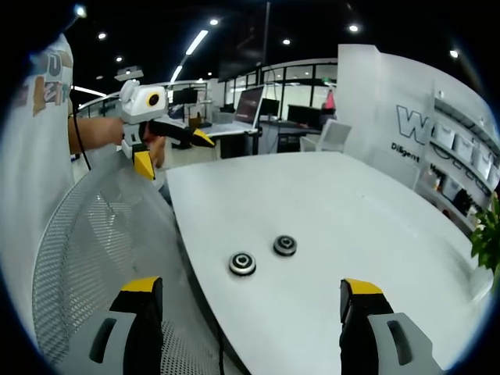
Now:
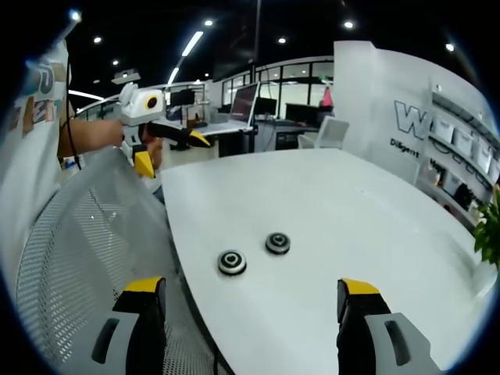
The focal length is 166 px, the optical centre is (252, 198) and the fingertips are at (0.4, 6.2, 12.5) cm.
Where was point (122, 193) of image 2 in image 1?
[125, 192]
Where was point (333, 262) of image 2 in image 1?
[336, 265]
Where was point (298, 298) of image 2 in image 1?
[304, 298]
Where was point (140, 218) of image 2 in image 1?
[147, 219]
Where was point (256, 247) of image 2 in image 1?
[265, 249]
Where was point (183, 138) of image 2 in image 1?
[187, 137]
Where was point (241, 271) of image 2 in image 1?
[251, 272]
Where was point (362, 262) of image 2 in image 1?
[363, 264]
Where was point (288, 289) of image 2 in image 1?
[295, 290]
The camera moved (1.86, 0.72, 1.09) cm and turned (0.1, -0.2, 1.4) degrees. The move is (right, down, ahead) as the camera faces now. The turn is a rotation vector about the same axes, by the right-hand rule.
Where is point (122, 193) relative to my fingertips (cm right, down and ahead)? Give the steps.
Match in image 1: (125, 192)
Lens distortion: too large to triangulate
Estimated depth ≈ 23.1 cm
Right of the camera ≈ -23.4 cm
Down from the camera ≈ -1.0 cm
Offset = (right, down, depth) − fingertips = (-23.4, -1.0, 23.1) − (0.4, 6.2, 12.5) = (-23.8, -7.2, 10.6) cm
Between the fingers? no
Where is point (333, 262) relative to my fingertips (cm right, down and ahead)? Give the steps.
Match in image 1: (336, 265)
Lens distortion: too large to triangulate
Estimated depth ≈ 25.1 cm
Right of the camera ≈ 14.3 cm
Down from the camera ≈ 11.3 cm
Offset = (right, down, depth) − fingertips = (14.3, 11.3, 25.1) − (0.4, 6.2, 12.5) = (13.9, 5.1, 12.6) cm
Between the fingers? no
